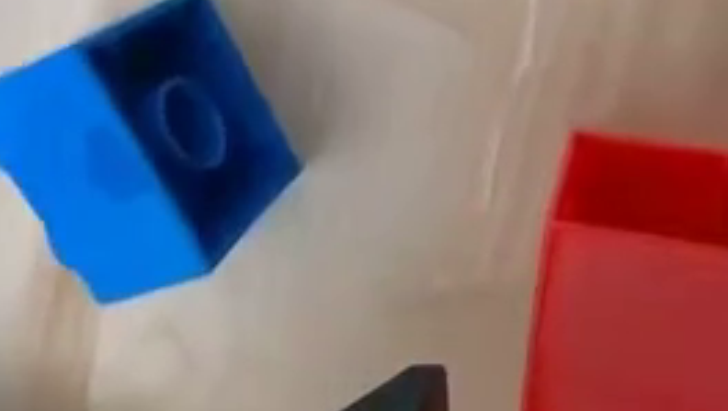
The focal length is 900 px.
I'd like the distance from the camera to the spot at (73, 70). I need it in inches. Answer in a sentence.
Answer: The camera sees the spot at (73, 70) at a depth of 4.6 inches.
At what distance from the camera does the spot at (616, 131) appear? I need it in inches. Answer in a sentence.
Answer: The spot at (616, 131) lies at roughly 5.1 inches from the camera.
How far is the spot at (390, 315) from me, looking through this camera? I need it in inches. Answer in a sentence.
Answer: The spot at (390, 315) has a depth from the camera of 6.2 inches.
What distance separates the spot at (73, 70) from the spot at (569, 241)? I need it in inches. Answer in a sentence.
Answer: The real-world distance between the spot at (73, 70) and the spot at (569, 241) is approximately 2.5 inches.
